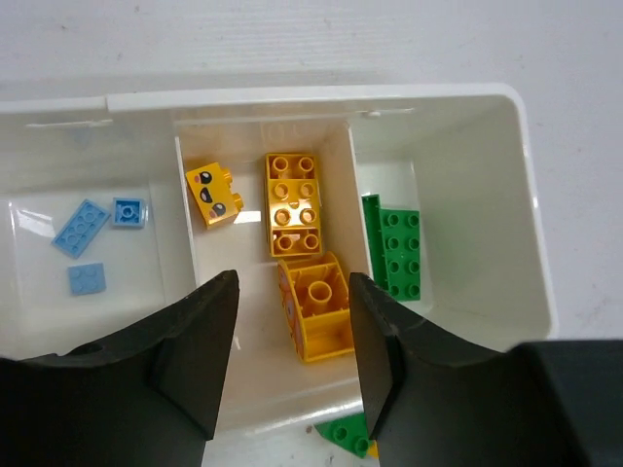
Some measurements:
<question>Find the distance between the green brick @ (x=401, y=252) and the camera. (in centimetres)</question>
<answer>I'd estimate 26.2 cm.</answer>
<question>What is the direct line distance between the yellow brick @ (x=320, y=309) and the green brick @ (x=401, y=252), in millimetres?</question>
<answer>The distance is about 83 mm.</answer>
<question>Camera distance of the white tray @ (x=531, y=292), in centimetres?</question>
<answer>Somewhere near 20.4 cm.</answer>
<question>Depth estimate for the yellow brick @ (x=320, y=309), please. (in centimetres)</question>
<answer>I'd estimate 21.0 cm.</answer>
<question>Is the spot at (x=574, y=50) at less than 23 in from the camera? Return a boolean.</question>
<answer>True</answer>
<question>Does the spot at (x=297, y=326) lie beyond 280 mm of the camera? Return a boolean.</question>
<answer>False</answer>
